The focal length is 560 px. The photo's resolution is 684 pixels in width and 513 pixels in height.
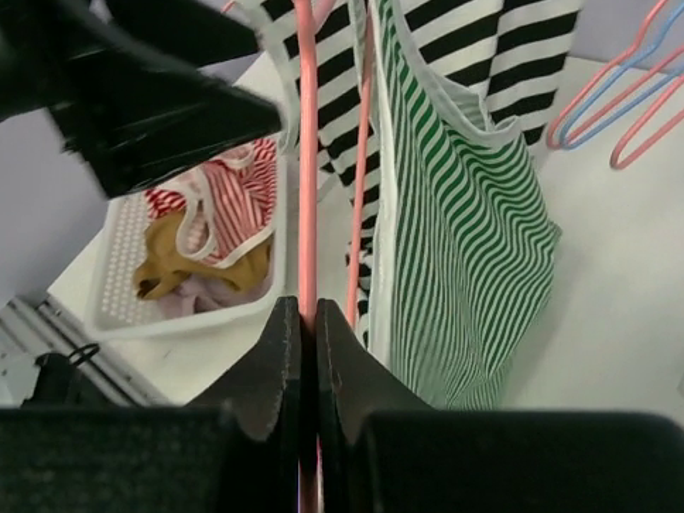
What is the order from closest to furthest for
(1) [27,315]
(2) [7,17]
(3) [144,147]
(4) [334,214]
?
(2) [7,17], (3) [144,147], (4) [334,214], (1) [27,315]

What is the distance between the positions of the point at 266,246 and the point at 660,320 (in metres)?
0.440

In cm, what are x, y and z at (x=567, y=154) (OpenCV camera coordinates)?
(28.6, -13.0, 71.0)

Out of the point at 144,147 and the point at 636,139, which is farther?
the point at 636,139

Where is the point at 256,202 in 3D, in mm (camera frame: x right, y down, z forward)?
(-105, -66, 675)

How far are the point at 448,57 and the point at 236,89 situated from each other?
0.385m

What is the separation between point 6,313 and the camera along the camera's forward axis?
2.835 ft

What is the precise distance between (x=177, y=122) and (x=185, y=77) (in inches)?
0.80

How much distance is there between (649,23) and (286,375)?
2.512 ft

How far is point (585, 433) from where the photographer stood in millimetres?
34

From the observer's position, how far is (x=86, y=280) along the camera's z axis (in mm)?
853

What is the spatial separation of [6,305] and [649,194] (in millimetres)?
939

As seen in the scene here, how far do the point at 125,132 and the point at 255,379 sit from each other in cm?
17.2

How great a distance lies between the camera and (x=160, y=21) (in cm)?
29.5

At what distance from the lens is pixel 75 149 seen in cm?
21.7

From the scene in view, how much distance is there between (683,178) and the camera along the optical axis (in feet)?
2.125

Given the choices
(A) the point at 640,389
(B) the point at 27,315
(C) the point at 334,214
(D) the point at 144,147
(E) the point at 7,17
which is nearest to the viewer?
(E) the point at 7,17

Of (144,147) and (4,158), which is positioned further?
(4,158)

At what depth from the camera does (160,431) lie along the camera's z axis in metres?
0.033

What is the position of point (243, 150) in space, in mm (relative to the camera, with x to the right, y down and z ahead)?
(-127, -138, 708)

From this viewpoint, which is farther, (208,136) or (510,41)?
(510,41)

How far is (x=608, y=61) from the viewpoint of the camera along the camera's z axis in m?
0.770

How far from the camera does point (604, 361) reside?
0.573 m
